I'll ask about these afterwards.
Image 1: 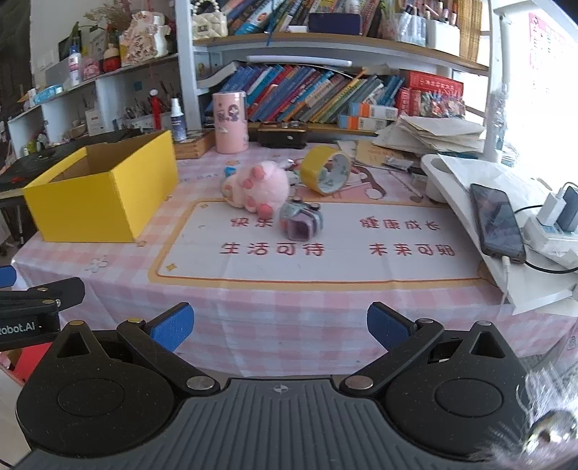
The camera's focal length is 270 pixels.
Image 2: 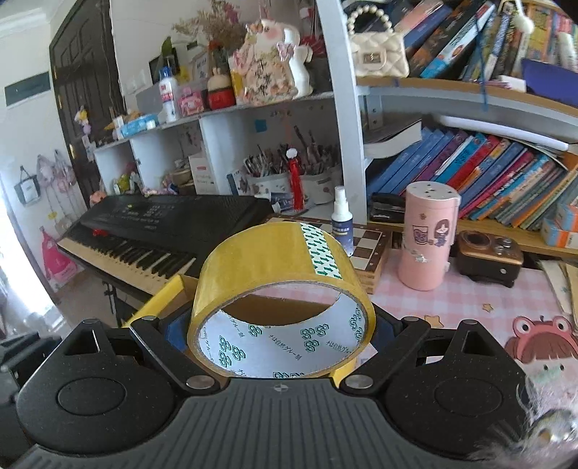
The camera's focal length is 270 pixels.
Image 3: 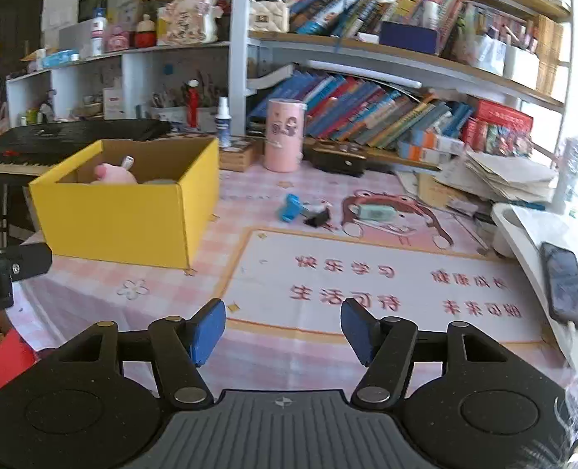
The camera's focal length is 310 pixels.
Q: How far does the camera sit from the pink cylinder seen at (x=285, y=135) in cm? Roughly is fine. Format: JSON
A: {"result_cm": 64}
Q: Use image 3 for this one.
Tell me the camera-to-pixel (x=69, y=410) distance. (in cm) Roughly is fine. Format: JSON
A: {"result_cm": 4}
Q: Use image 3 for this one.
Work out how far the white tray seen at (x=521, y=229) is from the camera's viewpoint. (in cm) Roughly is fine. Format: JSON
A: {"result_cm": 41}
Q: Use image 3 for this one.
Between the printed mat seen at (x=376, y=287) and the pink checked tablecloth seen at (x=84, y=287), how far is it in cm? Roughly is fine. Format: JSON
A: {"result_cm": 36}
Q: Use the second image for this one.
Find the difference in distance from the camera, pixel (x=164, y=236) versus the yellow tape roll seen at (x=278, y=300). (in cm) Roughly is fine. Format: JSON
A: {"result_cm": 36}
